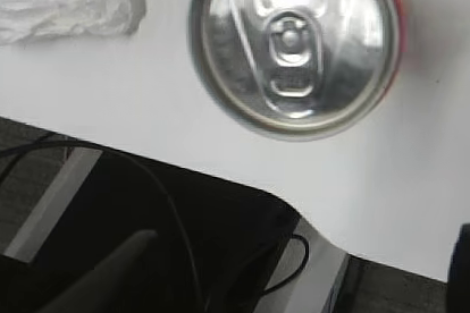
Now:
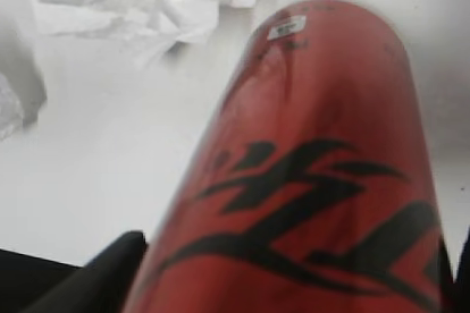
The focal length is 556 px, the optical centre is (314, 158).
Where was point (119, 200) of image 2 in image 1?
[187, 95]
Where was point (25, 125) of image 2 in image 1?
[129, 32]
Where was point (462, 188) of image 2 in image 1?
[438, 82]
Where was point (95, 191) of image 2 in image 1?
[171, 87]
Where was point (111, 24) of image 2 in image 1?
out of view
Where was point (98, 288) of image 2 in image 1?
on the gripper
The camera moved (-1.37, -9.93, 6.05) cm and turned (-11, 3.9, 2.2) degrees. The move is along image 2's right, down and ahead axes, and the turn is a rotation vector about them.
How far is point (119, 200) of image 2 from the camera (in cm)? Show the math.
Same point in image 1: (187, 95)
Lens distortion: small
With the camera's turn undone = (187, 95) rotated by (11, -3.9, -2.2) degrees = (136, -13)
Shift in y = -13 - 200 = -213 px
Pixels from centre = -13 - 158 = -171 px
Depth = (focal length * move down - pixels from centre * move ahead) / shift = (556 * (-9.93) - (-171) * 6.05) / (-213) = (-5521.08 - (-1034.55)) / (-213) = -4486.53 / (-213) = 21.1 cm
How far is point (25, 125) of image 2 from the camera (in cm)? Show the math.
Same point in image 1: (129, 32)
Lens distortion: small
With the camera's turn undone = (129, 32) rotated by (11, -3.9, -2.2) degrees = (65, -83)
Shift in y = -83 - 125 = -208 px
Pixels from centre = -83 - 158 = -241 px
Depth = (focal length * move down - pixels from centre * move ahead) / shift = (556 * (-9.93) - (-241) * 6.05) / (-208) = (-5521.08 - (-1458.05)) / (-208) = -4063.03 / (-208) = 19.5 cm
